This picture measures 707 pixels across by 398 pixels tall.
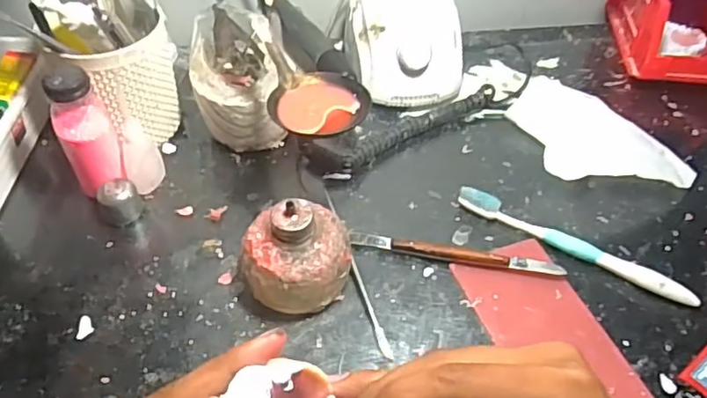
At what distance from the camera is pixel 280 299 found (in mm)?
408

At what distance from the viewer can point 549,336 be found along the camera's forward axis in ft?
1.349

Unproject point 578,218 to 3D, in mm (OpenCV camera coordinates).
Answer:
(182, 16, 488)

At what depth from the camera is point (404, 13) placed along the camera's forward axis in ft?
1.848

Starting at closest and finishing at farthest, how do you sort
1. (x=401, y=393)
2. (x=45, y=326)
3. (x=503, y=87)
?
(x=401, y=393)
(x=45, y=326)
(x=503, y=87)

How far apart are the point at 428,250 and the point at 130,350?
0.727 ft

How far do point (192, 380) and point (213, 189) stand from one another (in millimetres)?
276

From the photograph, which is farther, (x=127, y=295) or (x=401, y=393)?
(x=127, y=295)

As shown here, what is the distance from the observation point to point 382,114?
571 mm

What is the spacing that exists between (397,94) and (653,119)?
9.72 inches

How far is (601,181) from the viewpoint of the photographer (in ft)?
1.691

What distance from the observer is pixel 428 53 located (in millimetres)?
546

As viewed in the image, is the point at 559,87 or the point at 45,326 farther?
the point at 559,87

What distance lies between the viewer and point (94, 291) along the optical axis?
438 mm

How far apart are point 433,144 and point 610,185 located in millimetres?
157

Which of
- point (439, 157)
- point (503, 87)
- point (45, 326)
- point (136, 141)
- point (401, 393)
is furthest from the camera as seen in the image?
point (503, 87)

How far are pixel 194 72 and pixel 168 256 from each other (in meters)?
0.153

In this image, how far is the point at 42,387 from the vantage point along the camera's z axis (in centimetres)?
38.8

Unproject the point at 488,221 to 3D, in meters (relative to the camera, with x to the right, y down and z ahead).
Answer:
(0.109, 0.018, 0.485)

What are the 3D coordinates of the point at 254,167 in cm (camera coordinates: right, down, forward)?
(-8.6, -2.7, 52.5)

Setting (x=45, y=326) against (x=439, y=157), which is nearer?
(x=45, y=326)

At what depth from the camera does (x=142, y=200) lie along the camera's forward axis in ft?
1.617

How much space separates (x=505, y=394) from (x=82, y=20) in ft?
1.261
